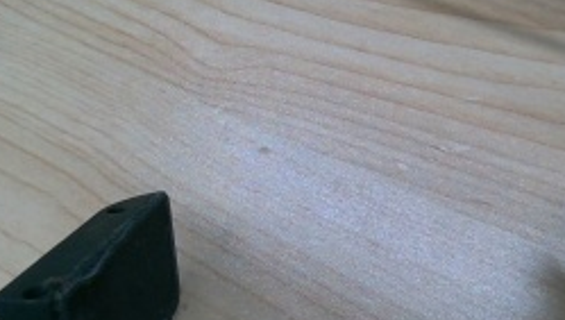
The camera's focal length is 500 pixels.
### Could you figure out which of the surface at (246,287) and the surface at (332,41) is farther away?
surface at (332,41)

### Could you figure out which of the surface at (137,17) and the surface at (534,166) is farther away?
surface at (137,17)

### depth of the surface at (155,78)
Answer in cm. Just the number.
13.2

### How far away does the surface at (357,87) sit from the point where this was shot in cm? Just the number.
12.5

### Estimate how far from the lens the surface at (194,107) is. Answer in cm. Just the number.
12.6

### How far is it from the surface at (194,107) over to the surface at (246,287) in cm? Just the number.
4.8

